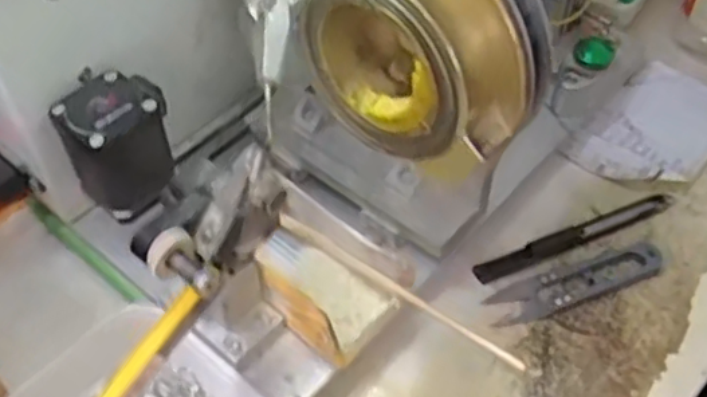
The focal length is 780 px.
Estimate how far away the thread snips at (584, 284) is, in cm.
41.8
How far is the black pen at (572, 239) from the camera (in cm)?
43.6
